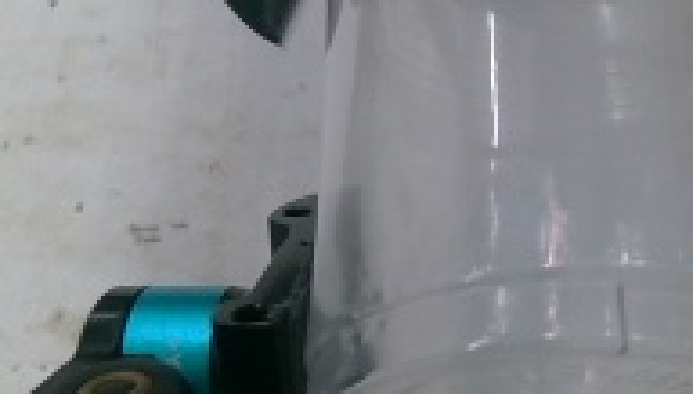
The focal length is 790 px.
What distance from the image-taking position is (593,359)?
0.067 metres

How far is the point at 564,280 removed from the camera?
6.9 cm

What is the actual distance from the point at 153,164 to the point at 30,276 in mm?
45

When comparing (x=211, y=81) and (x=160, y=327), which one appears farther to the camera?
(x=211, y=81)

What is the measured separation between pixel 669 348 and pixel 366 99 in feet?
0.139

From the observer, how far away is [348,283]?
0.082 metres

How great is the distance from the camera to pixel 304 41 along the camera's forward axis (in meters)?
0.246

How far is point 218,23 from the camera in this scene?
0.252 m

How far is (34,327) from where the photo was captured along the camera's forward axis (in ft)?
0.740

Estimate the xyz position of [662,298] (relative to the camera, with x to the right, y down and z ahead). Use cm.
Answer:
(2.9, 0.9, 6.8)

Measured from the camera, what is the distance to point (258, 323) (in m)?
0.081

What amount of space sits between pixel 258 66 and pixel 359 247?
17.0 centimetres

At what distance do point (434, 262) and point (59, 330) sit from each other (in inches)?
6.84

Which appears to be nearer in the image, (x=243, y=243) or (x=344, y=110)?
(x=344, y=110)

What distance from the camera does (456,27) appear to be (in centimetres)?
8.3

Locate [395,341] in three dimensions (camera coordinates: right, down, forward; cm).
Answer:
(0.5, 1.4, 7.5)

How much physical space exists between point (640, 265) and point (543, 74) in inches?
0.86

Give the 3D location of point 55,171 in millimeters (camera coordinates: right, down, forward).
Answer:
(-81, -7, 241)

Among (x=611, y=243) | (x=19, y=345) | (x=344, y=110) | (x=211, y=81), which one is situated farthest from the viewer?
(x=211, y=81)

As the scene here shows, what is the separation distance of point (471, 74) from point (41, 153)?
0.191 metres

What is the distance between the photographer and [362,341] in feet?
0.255

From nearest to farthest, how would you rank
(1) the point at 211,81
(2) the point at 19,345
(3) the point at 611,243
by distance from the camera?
(3) the point at 611,243 → (2) the point at 19,345 → (1) the point at 211,81

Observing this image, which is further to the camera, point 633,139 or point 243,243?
point 243,243
